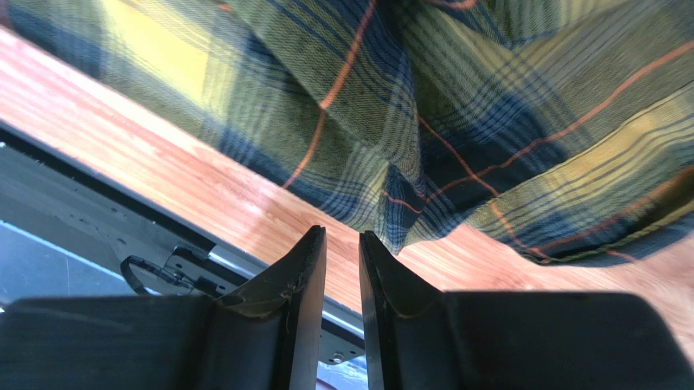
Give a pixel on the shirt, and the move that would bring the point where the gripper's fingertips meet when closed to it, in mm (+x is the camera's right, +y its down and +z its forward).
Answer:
(456, 122), offset (54, -51, 13)

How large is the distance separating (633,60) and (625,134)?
35 millimetres

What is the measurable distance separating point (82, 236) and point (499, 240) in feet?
1.119

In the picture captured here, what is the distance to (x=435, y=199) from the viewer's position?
0.624 feet

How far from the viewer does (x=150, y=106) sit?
18.8cm

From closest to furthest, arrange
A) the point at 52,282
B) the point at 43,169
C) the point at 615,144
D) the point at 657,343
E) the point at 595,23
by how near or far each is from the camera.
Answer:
the point at 657,343 → the point at 595,23 → the point at 615,144 → the point at 43,169 → the point at 52,282

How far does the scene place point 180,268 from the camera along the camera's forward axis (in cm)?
31.2

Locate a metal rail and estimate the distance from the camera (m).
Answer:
(98, 211), 0.278 m

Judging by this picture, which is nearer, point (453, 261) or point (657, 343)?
point (657, 343)

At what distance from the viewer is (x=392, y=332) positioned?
5.1 cm

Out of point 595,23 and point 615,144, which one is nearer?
point 595,23

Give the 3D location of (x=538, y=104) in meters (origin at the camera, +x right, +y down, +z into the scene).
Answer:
(0.083, -0.038, 0.147)

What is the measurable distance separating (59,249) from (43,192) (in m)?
0.092

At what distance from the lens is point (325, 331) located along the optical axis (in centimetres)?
33.4

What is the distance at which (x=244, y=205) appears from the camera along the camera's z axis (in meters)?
0.238

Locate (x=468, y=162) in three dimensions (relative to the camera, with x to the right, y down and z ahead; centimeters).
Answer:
(6.3, -1.6, 17.5)

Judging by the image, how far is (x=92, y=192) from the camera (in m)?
0.263

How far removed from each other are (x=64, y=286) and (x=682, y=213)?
0.549 m

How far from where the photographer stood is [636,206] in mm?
169
